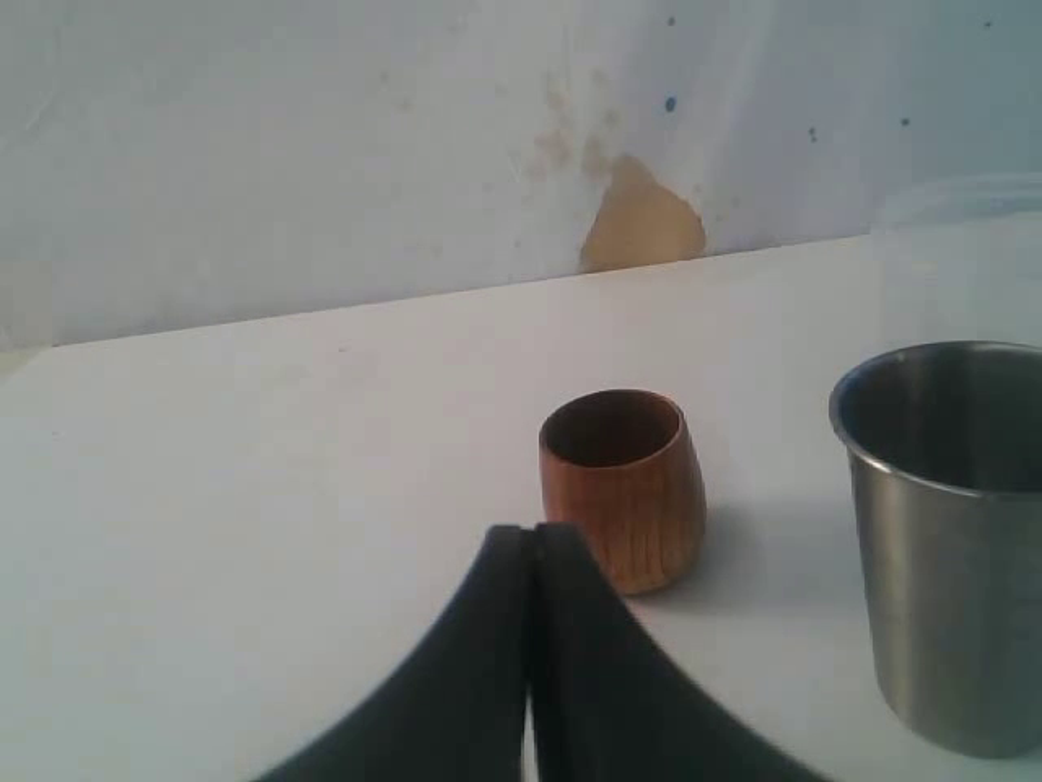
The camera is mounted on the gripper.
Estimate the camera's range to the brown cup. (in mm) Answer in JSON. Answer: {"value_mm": 322}
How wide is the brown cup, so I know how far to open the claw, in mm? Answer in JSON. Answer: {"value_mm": 69}
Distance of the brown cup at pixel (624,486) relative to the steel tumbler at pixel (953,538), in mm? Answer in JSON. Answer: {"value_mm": 126}
